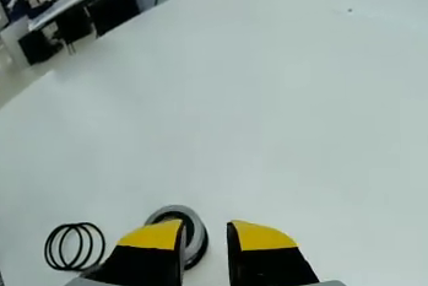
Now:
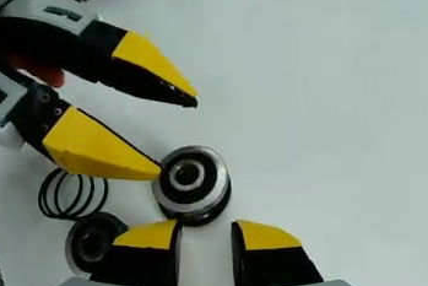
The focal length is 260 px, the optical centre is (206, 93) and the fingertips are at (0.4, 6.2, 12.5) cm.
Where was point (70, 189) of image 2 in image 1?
[73, 244]
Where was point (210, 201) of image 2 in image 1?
[190, 250]
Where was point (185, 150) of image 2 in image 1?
[171, 209]
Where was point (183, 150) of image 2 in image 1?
[168, 209]
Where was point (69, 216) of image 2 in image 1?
[73, 268]
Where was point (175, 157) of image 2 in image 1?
[162, 215]
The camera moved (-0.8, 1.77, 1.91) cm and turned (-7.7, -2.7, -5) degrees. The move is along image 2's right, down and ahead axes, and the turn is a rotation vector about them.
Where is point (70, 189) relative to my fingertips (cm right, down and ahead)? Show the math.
Same point in image 1: (73, 244)
Lens distortion: too large to triangulate
Depth ≈ 16.0 cm
Right of the camera ≈ -9.8 cm
Down from the camera ≈ 6.9 cm
From the fingertips = (right, down, depth) - fingertips = (-9.8, 6.9, 16.0) - (0.4, 6.2, 12.5) = (-10.2, 0.7, 3.5) cm
Is that point where the fingertips would close? no
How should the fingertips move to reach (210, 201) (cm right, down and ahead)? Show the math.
Same point in image 1: (190, 250)
Lens distortion: too large to triangulate
Depth ≈ 11.9 cm
Right of the camera ≈ 0.2 cm
Down from the camera ≈ 5.2 cm
From the fingertips = (right, down, depth) - fingertips = (0.2, 5.2, 11.9) - (0.4, 6.2, 12.5) = (-0.2, -1.0, -0.6) cm
Is that point where the fingertips would close? yes
